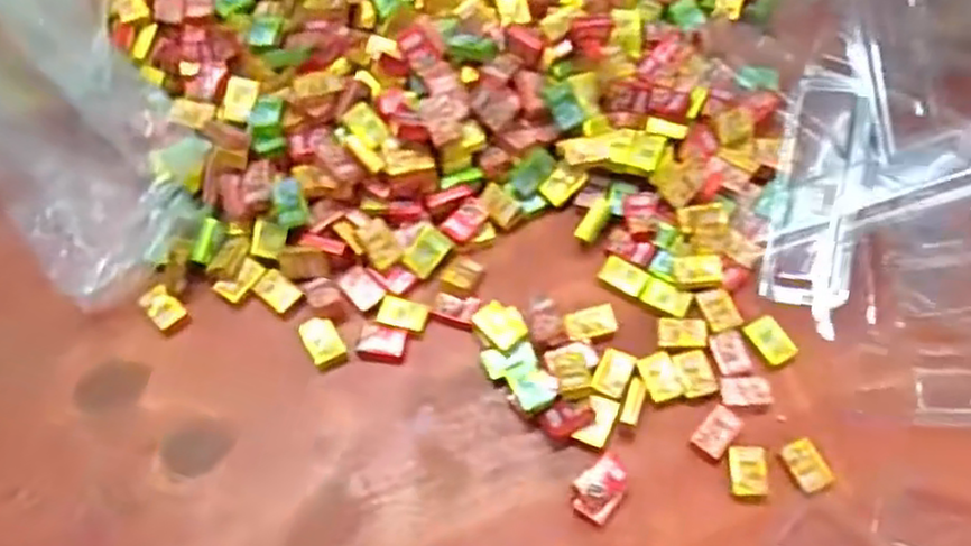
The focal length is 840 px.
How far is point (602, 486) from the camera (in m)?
0.402
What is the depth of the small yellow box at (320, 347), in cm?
44.1
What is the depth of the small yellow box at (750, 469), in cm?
41.4
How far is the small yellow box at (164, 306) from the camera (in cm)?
44.8
